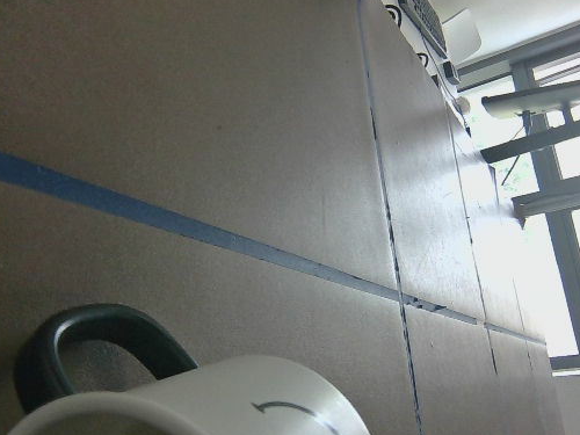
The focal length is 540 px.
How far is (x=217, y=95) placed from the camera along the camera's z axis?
1.005ft

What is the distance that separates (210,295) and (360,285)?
0.190 meters

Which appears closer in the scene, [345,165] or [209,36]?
[209,36]

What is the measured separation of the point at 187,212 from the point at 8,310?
10.3 centimetres

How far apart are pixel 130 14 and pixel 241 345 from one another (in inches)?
6.62

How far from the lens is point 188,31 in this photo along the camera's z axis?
11.66 inches

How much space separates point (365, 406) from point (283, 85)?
9.28 inches

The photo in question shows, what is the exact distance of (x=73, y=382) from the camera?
0.590 feet

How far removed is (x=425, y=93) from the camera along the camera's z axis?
0.821m

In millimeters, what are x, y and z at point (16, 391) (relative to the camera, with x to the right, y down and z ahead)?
(-82, 52, 159)

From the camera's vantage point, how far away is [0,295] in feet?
0.547

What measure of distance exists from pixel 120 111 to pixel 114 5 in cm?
5.3

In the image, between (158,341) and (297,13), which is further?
(297,13)

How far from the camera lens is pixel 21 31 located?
199 mm

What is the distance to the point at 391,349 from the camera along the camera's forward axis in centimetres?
44.9

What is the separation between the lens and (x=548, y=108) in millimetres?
1250

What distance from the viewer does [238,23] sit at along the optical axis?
350mm

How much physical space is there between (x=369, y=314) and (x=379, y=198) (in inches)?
5.22

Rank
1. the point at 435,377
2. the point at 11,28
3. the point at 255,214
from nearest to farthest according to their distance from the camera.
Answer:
the point at 11,28
the point at 255,214
the point at 435,377

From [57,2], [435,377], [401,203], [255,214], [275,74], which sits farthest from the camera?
[401,203]

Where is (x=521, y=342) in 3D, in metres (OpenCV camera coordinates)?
(0.470, 0.255, 1.089)

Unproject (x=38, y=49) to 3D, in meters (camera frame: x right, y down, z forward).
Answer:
(-0.094, -0.063, 0.205)

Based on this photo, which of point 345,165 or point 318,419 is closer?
point 318,419
